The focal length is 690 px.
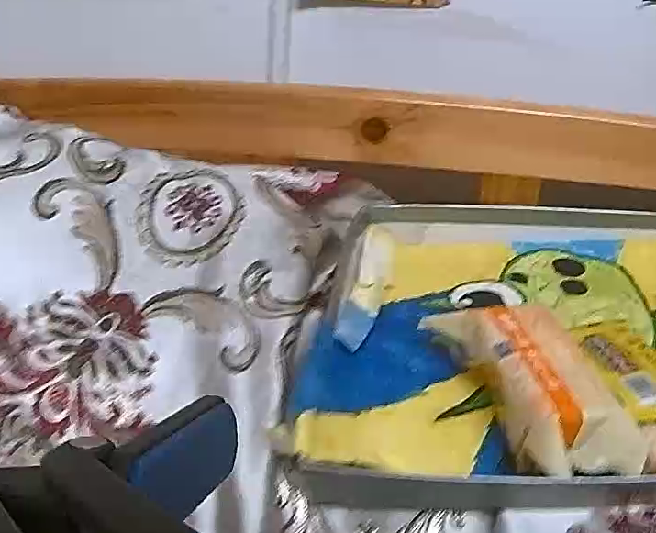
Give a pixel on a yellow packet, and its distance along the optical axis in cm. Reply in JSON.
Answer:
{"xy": [638, 372], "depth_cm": 35.1}

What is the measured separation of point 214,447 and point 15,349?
24.1 centimetres

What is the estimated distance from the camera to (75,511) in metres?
0.081

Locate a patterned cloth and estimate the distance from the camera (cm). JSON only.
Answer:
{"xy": [19, 302], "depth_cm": 34.1}

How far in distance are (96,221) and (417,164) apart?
0.239 meters

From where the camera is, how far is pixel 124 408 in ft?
1.085

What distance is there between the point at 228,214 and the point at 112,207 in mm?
74

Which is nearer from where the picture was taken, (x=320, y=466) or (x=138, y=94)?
(x=320, y=466)

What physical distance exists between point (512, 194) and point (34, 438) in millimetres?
371

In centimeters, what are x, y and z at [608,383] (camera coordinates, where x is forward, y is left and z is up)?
(34.8, -15.1, -6.5)

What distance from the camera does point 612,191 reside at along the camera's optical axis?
48.6 cm

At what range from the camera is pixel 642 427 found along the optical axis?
0.322 metres

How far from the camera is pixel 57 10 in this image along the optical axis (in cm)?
57.2

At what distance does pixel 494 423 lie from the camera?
1.237ft

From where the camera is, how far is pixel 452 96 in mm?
487

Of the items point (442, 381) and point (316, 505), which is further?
point (442, 381)

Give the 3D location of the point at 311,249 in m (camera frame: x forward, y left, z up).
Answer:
(0.456, 0.011, 0.011)

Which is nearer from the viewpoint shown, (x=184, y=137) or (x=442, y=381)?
(x=442, y=381)

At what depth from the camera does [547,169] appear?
488 millimetres
